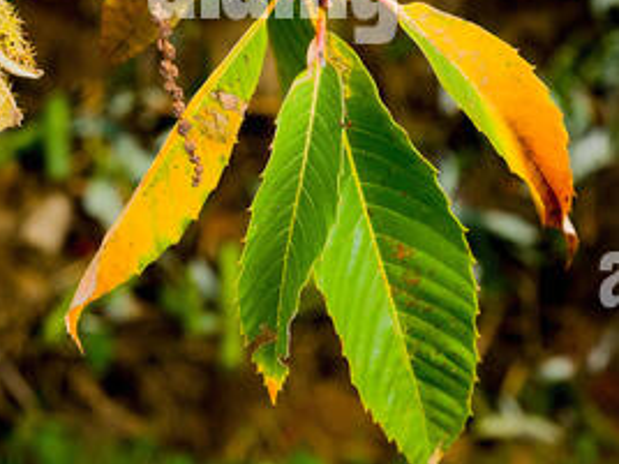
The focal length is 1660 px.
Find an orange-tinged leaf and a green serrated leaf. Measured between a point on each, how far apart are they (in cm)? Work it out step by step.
Orange-tinged leaf: pixel (176, 176), depth ≈ 47.3 cm
Green serrated leaf: pixel (400, 282), depth ≈ 49.0 cm
Offset across the image ≈ 7.3 cm
Depth offset = 49.0 - 47.3 = 1.7 cm
Total distance = √(offset across the image² + depth offset²) = √(7.3² + 1.7²) = 7.5 cm
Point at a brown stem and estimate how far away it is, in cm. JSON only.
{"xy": [160, 15], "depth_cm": 44.9}
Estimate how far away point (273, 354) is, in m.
0.479
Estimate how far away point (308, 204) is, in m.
0.473
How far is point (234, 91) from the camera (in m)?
0.489
